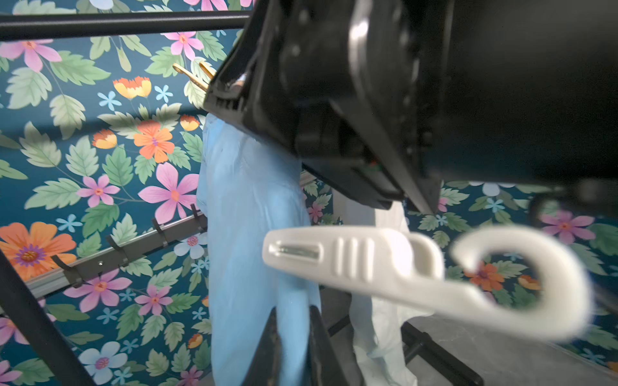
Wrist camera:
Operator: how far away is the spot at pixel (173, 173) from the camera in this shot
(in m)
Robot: 0.483 metres
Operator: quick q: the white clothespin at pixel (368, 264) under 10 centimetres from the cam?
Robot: Yep
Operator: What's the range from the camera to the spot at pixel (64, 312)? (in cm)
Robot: 43.0 centimetres
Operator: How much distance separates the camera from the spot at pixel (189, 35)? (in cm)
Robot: 45.2 centimetres
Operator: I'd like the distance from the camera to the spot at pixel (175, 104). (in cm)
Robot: 46.1 centimetres
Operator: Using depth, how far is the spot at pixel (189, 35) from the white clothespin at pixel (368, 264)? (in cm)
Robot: 56.8 centimetres
